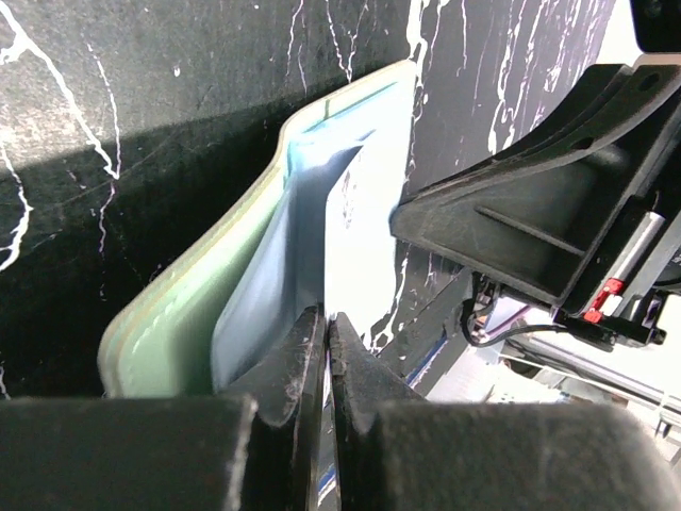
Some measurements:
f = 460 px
Operator: Distance of the spot at [353, 79] relative to the spot at [384, 139], in cm?
Robot: 2.4cm
Operator: Tell me the distance from the viewpoint to the spot at [125, 376]. Give it in cm.
Robot: 9.2cm
Operator: What distance separates the spot at [28, 146] from the camera, in cm?
Robot: 8.1cm
Operator: The spot at [353, 79] and the spot at [126, 27]: which one is nearer to the camera?
Robot: The spot at [126, 27]
Operator: From where this photo was taken, how far away is the spot at [384, 139], in cm?
Robot: 16.7cm
Operator: how far apart the spot at [237, 105] and the spot at [125, 376]
Give it in cm.
Robot: 7.1cm
Operator: Looking at this photo, what's the depth of the spot at [237, 105], in cm?
Robot: 11.9cm
